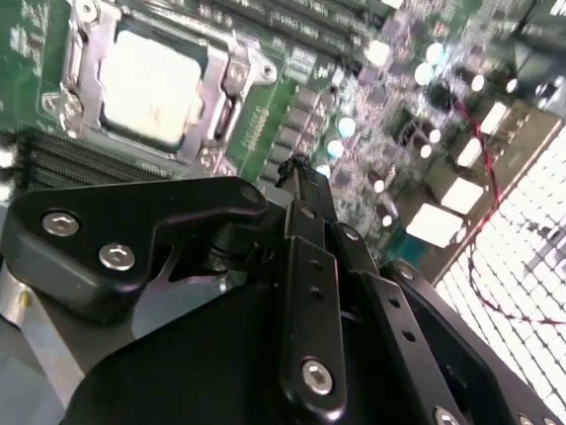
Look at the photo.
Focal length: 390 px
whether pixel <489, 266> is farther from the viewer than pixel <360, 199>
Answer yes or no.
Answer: yes
